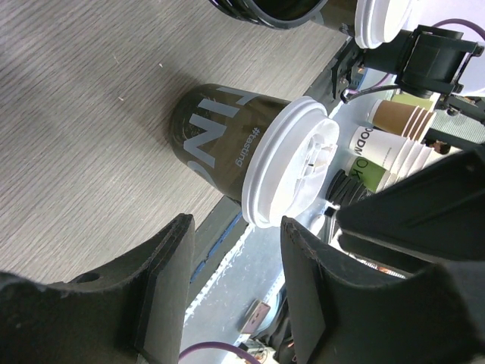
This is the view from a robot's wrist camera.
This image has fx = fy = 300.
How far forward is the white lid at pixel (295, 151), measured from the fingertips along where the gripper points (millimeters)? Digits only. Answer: 34
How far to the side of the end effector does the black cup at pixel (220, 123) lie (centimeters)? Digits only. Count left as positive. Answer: 1.0
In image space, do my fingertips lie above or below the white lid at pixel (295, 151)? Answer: below
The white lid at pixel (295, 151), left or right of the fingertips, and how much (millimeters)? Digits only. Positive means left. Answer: -32
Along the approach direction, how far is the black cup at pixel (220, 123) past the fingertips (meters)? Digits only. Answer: 0.066
